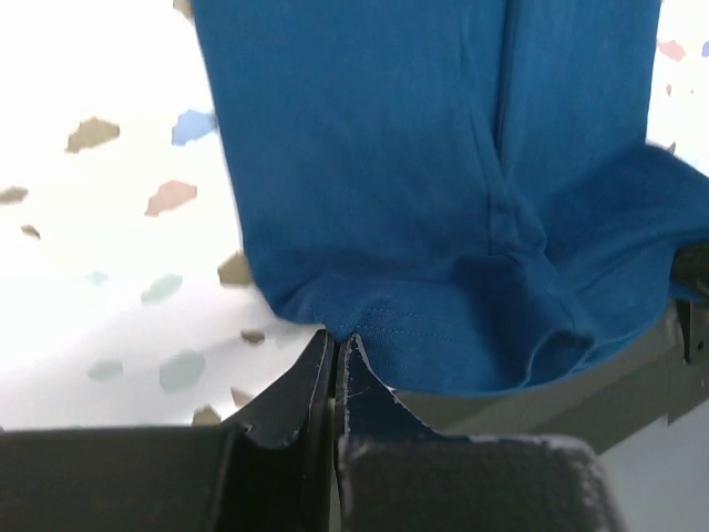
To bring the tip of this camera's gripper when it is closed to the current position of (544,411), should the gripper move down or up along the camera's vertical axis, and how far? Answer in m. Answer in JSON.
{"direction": "down", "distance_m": 0.059}

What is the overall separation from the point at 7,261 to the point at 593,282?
0.22m

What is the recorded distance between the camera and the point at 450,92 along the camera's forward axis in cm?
18.2

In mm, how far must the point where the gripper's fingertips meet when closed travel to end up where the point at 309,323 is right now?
25

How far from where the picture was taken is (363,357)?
0.12 m

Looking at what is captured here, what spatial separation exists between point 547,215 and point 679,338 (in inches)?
6.26

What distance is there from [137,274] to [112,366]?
0.121ft

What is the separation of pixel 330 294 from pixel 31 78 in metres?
0.12

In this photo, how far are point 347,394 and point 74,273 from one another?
116 millimetres

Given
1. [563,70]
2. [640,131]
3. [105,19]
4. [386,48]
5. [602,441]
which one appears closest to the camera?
[105,19]

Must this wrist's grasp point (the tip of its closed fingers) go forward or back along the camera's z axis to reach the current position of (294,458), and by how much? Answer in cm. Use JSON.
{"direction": "back", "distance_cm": 10.1}

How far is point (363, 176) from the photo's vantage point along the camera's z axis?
178mm

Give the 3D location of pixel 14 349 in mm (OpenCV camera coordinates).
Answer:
(-120, 28, 148)

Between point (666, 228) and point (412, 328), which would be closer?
point (412, 328)

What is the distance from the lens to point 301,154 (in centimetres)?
16.8

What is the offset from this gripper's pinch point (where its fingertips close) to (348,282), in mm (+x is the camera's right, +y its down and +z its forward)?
(3, -19, 25)

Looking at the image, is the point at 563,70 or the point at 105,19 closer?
the point at 105,19

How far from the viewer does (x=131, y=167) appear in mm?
149

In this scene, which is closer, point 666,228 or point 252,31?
point 252,31

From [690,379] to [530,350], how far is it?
228mm

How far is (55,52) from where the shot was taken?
0.13 m

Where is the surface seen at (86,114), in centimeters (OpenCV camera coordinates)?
(-9.1, -5.1, 14.1)

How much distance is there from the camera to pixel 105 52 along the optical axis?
0.456ft

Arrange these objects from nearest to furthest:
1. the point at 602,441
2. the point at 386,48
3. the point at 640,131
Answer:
the point at 386,48
the point at 640,131
the point at 602,441

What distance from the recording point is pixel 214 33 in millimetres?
148

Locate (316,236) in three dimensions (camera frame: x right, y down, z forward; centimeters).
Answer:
(-1.8, -1.3, 17.6)

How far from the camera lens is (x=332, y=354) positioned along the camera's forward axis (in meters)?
0.12
